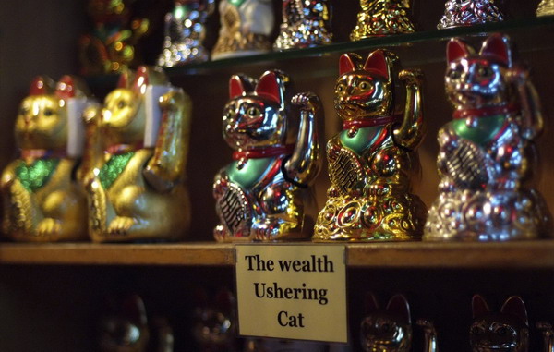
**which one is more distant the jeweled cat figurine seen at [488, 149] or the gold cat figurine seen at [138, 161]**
the gold cat figurine

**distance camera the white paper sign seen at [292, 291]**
94.5 cm

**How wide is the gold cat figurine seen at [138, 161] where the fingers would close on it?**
8.6 cm

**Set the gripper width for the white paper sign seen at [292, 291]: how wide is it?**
8.3 cm

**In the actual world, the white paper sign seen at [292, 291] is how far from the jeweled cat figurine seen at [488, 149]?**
17.9 cm

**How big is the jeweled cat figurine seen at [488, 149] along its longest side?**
14.5 cm

